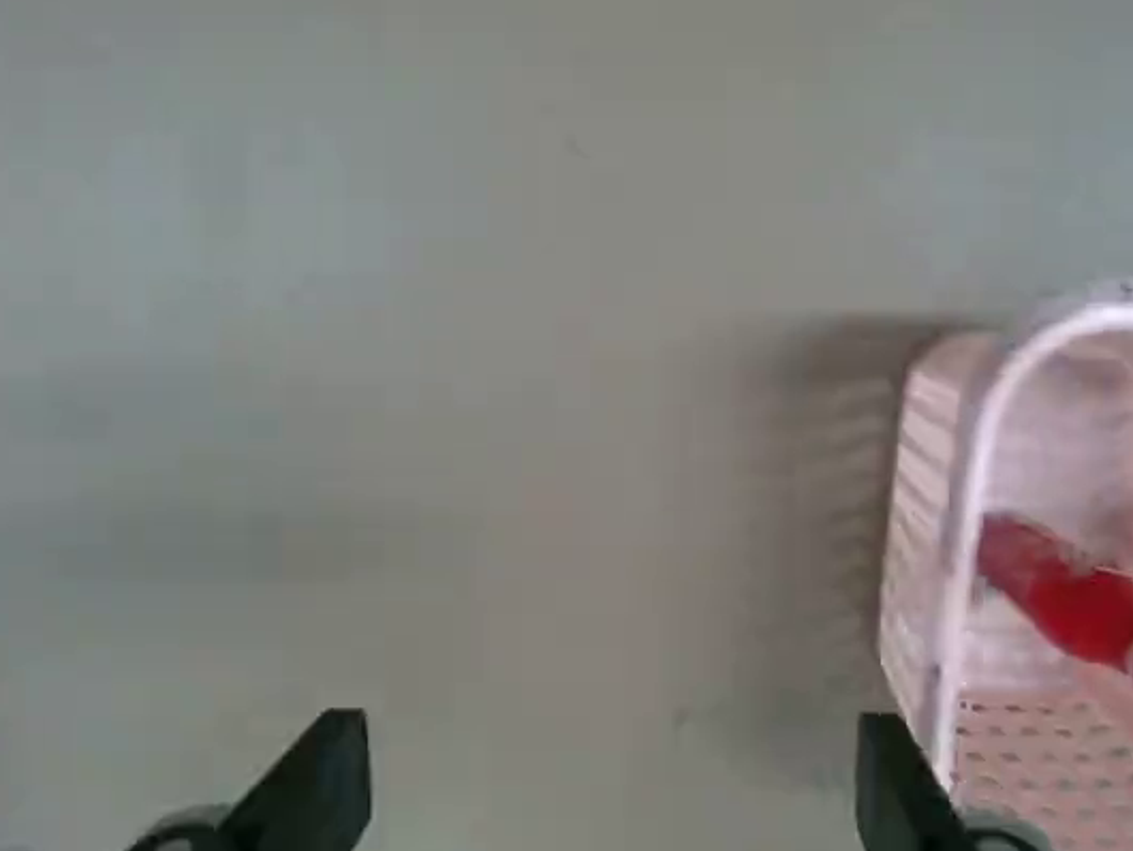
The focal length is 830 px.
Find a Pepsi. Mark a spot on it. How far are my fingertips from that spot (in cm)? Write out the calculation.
Where the fingertips would meet: pixel (618, 723), depth ≈ 15.6 cm
Pepsi: pixel (1087, 614), depth ≈ 40.6 cm
Ahead = object depth − fingertip depth = 40.6 − 15.6 = 25.0 cm
Right of the fingertips ≈ 21.7 cm
Down from the fingertips ≈ 2.8 cm
Total distance = √(ahead² + right² + down²) = √(25.0² + 21.7² + 2.8²) = 33.2 cm
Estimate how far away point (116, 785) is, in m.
0.555
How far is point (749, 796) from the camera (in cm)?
56.7
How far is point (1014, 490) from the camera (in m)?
0.520
